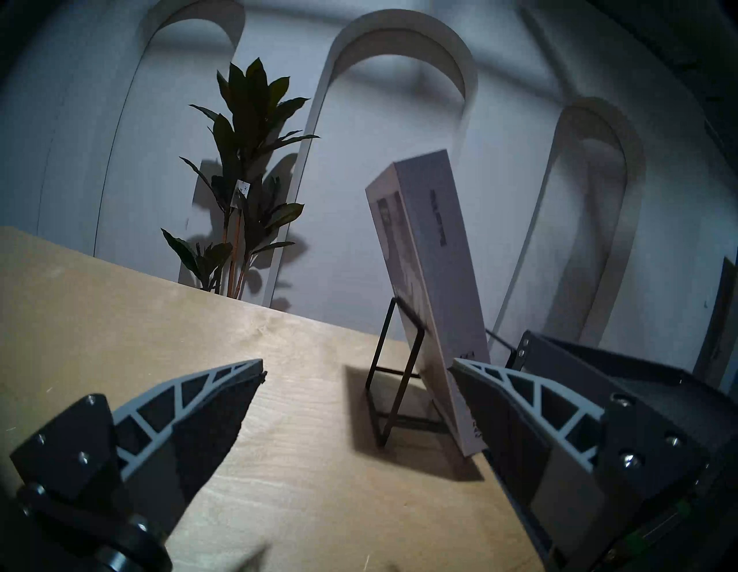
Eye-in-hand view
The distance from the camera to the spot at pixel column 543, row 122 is 138 centimetres.
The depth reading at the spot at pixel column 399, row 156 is 157 centimetres.
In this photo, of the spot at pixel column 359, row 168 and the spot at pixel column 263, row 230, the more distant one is the spot at pixel column 359, row 168.
